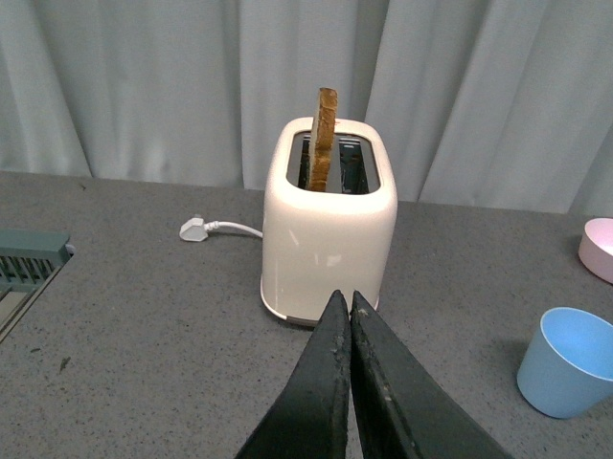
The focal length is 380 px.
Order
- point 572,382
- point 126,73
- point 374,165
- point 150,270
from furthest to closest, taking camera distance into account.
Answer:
1. point 126,73
2. point 150,270
3. point 374,165
4. point 572,382

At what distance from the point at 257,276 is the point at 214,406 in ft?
0.59

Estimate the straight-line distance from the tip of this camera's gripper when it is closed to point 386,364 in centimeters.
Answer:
3.1

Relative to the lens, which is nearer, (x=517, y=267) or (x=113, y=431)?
(x=113, y=431)

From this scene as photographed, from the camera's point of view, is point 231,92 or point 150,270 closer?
point 150,270

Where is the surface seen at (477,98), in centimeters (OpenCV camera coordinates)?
(24.8, -19.7, 54.8)

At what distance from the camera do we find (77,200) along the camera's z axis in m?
0.62

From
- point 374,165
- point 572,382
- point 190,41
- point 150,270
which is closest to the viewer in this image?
point 572,382

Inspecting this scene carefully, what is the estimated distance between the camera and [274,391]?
36.7 centimetres

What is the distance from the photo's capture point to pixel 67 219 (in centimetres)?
58.0

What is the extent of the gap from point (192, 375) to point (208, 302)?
9.8 centimetres

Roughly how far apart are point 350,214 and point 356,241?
1.15 inches

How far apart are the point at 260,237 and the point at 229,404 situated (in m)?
0.26

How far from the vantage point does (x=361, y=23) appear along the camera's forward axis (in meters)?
0.51

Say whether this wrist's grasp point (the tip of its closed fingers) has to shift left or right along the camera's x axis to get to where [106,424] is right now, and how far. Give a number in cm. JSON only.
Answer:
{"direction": "left", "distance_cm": 18.5}

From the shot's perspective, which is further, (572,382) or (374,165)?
(374,165)

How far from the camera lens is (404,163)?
0.63 meters

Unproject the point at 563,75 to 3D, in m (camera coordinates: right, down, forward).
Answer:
(0.362, -0.225, 0.532)

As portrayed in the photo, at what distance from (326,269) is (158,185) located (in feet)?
1.42

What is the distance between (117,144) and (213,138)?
17.3 centimetres

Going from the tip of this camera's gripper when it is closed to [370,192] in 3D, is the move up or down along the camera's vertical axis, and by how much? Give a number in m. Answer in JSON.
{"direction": "up", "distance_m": 0.058}

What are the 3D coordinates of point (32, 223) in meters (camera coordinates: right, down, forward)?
(-0.409, -0.018, 0.566)

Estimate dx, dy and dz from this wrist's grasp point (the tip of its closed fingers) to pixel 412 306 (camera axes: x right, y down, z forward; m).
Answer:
(0.121, 0.069, 0.367)

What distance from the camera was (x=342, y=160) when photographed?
468 mm

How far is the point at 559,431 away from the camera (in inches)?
13.80

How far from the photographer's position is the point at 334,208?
1.104 ft

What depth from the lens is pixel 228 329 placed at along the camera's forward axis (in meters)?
0.42
